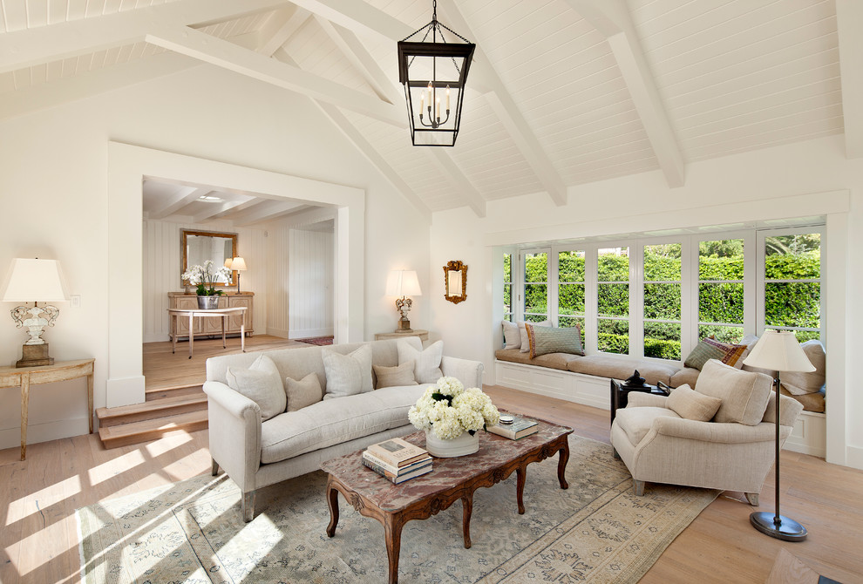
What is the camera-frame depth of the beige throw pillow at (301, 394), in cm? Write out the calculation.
Edges: (286, 395), (322, 388)
True size across the view ≈ 27.5 cm
Size in the image = sqrt((322 - 286)^2 + (395 - 388)^2) = 37 px
Focal length ≈ 430 px
Depth = focal length * true size / size in the image = 430 * 27.5 / 37 = 319.6 cm
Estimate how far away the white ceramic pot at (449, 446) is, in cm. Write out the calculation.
Edges: (426, 444), (479, 444)
True size across the view ≈ 30.0 cm
Size in the image = 479 - 426 = 53 px
Depth = focal length * true size / size in the image = 430 * 30.0 / 53 = 243.4 cm
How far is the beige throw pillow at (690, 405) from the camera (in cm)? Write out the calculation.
Edges: (670, 393), (715, 414)
True size across the view ≈ 32.9 cm
Size in the image = sqrt((715 - 670)^2 + (414 - 393)^2) = 50 px
Depth = focal length * true size / size in the image = 430 * 32.9 / 50 = 282.9 cm
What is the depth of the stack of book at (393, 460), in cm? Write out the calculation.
Edges: (369, 445), (425, 473)
True size across the view ≈ 32.3 cm
Size in the image = sqrt((425 - 369)^2 + (473 - 445)^2) = 63 px
Depth = focal length * true size / size in the image = 430 * 32.3 / 63 = 220.5 cm
